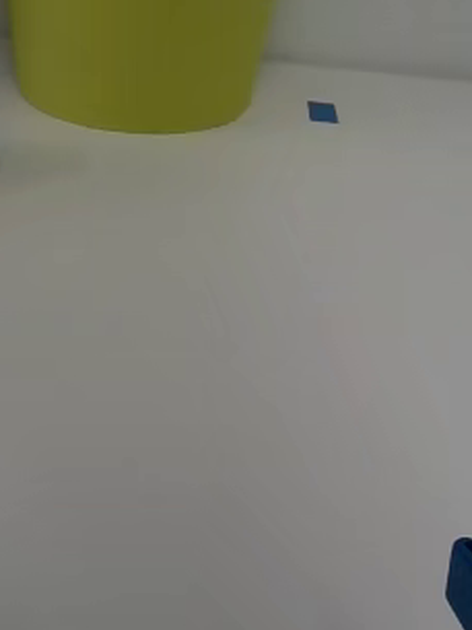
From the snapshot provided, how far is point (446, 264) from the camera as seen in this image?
1.312 ft

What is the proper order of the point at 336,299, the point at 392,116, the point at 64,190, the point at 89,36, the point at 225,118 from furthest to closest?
the point at 392,116
the point at 225,118
the point at 89,36
the point at 64,190
the point at 336,299

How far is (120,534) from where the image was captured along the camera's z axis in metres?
0.234

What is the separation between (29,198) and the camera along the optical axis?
40.0 cm

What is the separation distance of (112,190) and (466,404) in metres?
0.210

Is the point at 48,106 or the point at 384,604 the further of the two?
the point at 48,106

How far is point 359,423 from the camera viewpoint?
0.293 meters

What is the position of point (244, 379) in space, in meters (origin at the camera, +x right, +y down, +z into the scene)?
(0.002, 0.024, 0.303)

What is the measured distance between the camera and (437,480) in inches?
10.77

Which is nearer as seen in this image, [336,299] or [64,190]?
[336,299]

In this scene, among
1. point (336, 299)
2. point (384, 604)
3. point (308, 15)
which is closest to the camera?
point (384, 604)

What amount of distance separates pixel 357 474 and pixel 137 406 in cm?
7.8

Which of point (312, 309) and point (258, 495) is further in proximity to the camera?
point (312, 309)

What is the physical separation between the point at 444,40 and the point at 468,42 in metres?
0.019

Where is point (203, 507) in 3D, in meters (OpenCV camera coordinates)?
(-0.010, 0.059, 0.247)

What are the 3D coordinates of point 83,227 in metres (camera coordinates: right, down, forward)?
(-0.073, -0.042, 0.383)

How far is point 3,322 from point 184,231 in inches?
4.48

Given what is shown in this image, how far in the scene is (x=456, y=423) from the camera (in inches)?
11.85

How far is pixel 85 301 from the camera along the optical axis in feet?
1.087

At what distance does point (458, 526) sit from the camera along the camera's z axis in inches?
10.15

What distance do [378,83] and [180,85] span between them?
0.682 feet

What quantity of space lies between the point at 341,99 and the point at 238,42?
124 millimetres

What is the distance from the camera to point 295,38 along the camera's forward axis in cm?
64.4
